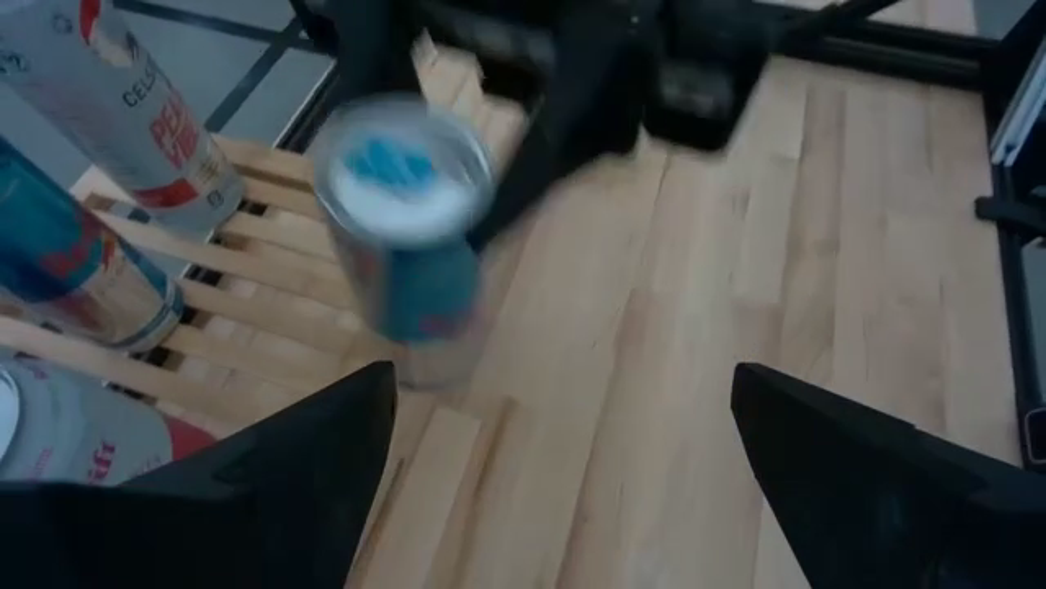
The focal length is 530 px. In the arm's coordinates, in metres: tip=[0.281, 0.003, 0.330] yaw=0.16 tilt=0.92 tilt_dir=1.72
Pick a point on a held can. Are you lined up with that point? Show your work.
Held can: at (401, 215)
Spot straight below the gripper: (537, 567)
Gap right in the image ≈ -0.044 m
Gap up in the image ≈ 0.056 m
Image right, in the arm's axes = (cos(yaw), sin(yaw)) = (cos(0.16), sin(0.16)) = (0.987, 0.159)
Image up, in the arm's axes = (-sin(yaw), cos(yaw)) = (-0.159, 0.987)
Move = gap right × image right + gap up × image up = -0.044 × (0.987, 0.159) + 0.056 × (-0.159, 0.987) = (-0.052, 0.048) m
Goal = tip + move = (0.281, 0.003) + (-0.052, 0.048) = (0.229, 0.051) m
Length of the move = √((-0.052)² + 0.048²) = 0.071 m
Lined up (within 0.02 m)? 0.071 ≥ 0.02, so no
